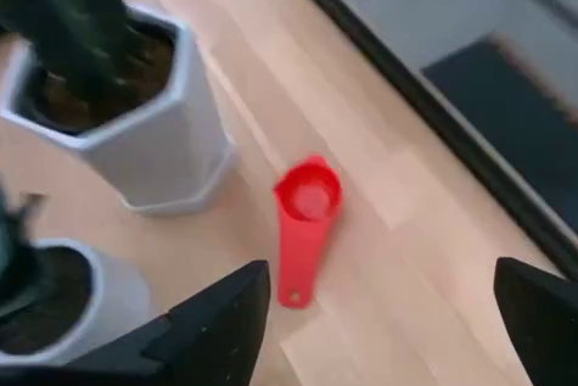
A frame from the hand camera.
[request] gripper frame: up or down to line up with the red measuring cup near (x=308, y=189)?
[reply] In the end effector's frame, pointing straight at the red measuring cup near (x=308, y=189) requires the gripper to move down.
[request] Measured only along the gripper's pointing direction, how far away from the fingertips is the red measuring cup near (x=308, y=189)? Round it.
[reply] Still 26 cm.
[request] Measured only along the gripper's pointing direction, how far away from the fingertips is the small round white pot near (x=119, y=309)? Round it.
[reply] Still 16 cm.
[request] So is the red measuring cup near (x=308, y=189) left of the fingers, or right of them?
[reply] For the red measuring cup near (x=308, y=189), it's left.
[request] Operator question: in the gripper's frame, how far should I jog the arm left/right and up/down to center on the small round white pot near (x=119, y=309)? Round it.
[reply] The gripper should go 19 cm left and 12 cm down.
